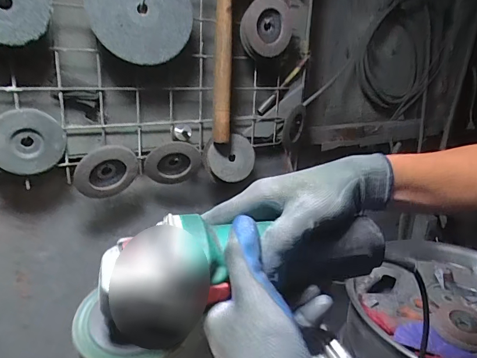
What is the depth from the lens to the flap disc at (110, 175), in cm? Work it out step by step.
Edge pixels: (74, 171), (139, 171)
Physical size across the view: about 10.1 cm
Size in the image = 139 - 74 = 65 px
Focal length: about 380 px
Depth = focal length * physical size / size in the image = 380 * 10.1 / 65 = 59.0 cm
